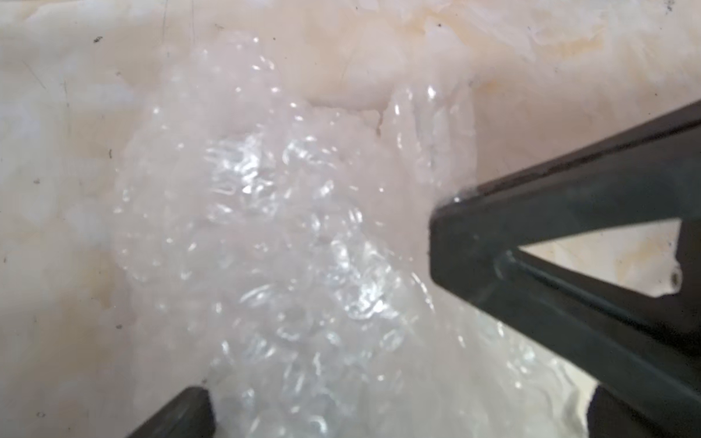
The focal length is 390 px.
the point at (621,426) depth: 79 mm
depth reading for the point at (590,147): 72 mm
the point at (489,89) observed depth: 228 mm
